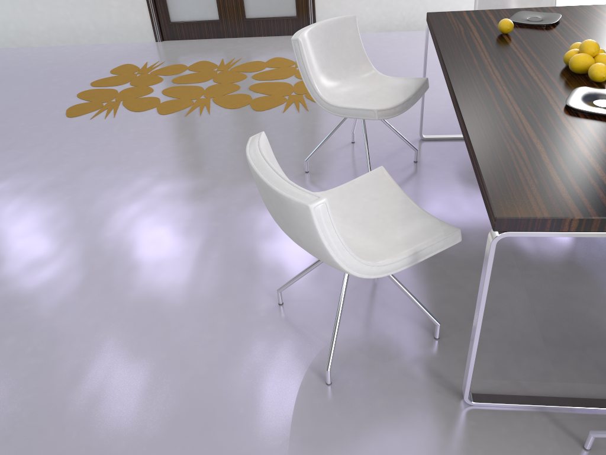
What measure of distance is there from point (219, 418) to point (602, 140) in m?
1.55

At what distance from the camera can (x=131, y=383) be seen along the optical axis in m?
1.97

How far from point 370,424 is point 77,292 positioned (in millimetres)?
1468

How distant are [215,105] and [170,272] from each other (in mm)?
2011

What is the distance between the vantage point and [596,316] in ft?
6.83

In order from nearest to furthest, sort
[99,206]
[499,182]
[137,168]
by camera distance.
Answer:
[499,182]
[99,206]
[137,168]

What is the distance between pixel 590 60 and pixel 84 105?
3.71m

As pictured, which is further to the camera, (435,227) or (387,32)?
(387,32)

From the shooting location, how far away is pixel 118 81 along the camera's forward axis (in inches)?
187

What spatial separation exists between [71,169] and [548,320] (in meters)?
2.91

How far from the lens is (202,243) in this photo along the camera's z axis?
8.72ft

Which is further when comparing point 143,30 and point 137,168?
point 143,30

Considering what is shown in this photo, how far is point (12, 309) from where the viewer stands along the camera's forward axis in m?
2.36

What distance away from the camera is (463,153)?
10.6 feet

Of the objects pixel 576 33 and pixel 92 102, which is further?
pixel 92 102

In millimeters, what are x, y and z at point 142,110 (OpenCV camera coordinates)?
(-1270, -924, 4147)

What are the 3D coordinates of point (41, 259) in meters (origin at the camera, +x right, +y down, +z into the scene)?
(-1.32, 0.16, 2.65)

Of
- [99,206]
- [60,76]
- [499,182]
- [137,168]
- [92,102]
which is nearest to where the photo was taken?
[499,182]

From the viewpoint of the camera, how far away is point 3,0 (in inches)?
222

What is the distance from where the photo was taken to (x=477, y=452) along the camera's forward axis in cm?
166

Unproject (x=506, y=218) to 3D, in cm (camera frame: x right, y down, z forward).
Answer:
(52, -2, 134)

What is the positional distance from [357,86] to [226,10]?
10.1 feet

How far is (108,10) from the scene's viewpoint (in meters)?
5.58
